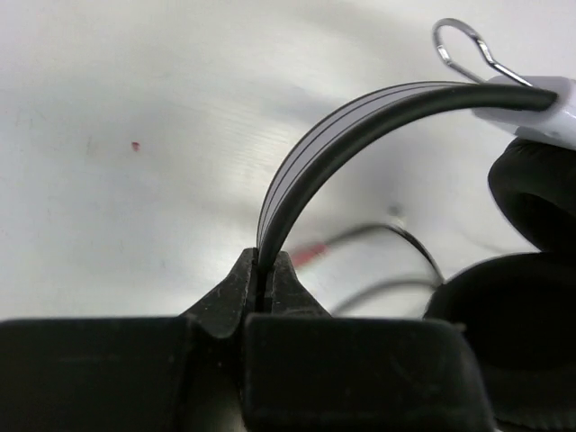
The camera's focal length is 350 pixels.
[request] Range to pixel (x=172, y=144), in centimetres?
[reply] 25.2 cm
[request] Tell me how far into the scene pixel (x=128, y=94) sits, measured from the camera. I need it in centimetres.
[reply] 23.9 cm
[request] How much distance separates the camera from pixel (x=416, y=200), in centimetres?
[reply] 30.5 cm
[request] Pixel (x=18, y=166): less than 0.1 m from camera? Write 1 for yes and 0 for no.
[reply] 0
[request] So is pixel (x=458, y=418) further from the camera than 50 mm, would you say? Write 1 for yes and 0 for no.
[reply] 0
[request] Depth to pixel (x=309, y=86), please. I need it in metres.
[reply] 0.265 m
